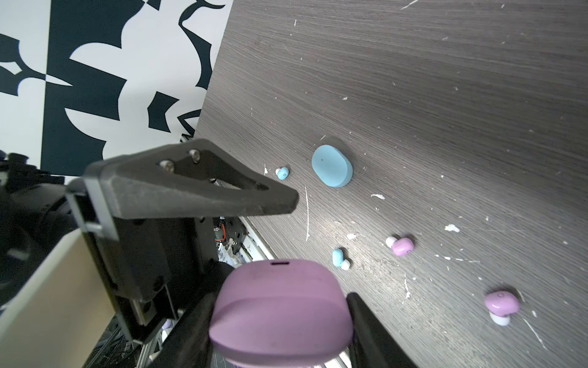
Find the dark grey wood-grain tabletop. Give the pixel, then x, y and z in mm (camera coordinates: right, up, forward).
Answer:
(413, 79), at (152, 115, 239)

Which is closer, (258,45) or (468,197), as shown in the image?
(468,197)

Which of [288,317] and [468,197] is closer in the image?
[288,317]

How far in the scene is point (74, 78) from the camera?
0.439 m

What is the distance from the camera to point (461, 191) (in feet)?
0.675

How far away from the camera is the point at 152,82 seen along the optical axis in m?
0.519

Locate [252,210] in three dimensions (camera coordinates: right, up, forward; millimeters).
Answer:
(-14, -11, 94)

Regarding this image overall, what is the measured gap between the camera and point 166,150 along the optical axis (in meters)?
0.107

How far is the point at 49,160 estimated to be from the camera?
0.480 metres

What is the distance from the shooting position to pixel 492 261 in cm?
18.9

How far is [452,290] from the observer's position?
207 mm

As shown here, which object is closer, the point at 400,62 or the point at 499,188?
the point at 499,188

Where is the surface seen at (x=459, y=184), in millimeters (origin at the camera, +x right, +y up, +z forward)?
(178, 1, 207)

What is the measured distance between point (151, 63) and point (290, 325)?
2.035 feet

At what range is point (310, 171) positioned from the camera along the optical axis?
1.080 feet

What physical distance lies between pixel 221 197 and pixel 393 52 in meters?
0.283

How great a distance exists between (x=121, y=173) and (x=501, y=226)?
0.943 ft

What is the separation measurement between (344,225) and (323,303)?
0.213 metres
